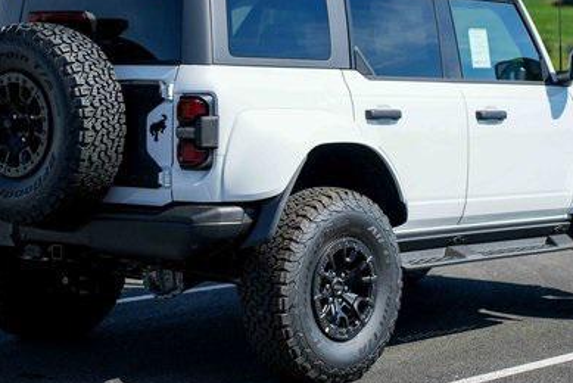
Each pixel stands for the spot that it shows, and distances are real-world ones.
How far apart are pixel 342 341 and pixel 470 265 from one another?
15.5ft

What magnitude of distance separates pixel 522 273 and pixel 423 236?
3435 mm

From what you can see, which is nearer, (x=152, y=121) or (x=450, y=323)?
(x=152, y=121)

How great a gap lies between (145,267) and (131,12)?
4.06 ft

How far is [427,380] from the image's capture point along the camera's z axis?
269 inches

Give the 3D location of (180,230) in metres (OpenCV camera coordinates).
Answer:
(-0.48, 0.18, 6.30)

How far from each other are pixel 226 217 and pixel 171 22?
985 mm

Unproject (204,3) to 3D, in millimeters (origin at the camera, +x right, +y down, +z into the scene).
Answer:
(-387, -880, 6484)

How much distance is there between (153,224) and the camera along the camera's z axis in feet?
20.9

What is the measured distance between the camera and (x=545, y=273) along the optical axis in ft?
35.3

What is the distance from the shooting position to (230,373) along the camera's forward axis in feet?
23.3

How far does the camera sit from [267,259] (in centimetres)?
651

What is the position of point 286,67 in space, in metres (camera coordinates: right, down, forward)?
(0.00, -0.61, 6.77)

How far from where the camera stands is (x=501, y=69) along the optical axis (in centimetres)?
805

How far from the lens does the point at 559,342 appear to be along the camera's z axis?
784 cm

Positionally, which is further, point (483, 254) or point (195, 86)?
point (483, 254)

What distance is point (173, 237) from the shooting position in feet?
20.8

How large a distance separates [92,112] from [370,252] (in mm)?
1589

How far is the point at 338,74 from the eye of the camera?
7.01m

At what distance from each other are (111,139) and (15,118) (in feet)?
1.74
